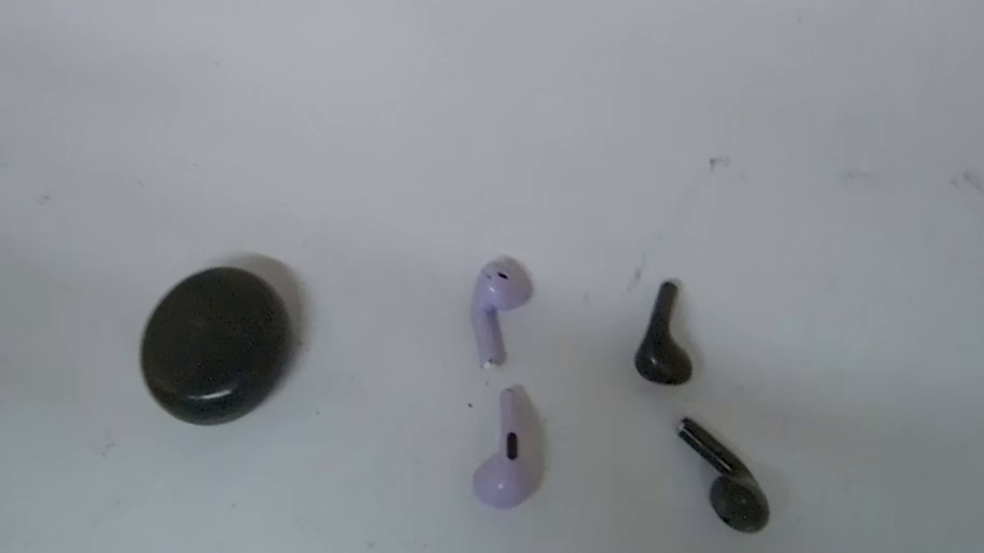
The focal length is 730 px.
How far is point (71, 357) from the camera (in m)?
0.257
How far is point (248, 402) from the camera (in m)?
0.228
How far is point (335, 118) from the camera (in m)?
0.290
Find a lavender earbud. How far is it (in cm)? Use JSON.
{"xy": [500, 286], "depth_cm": 23.7}
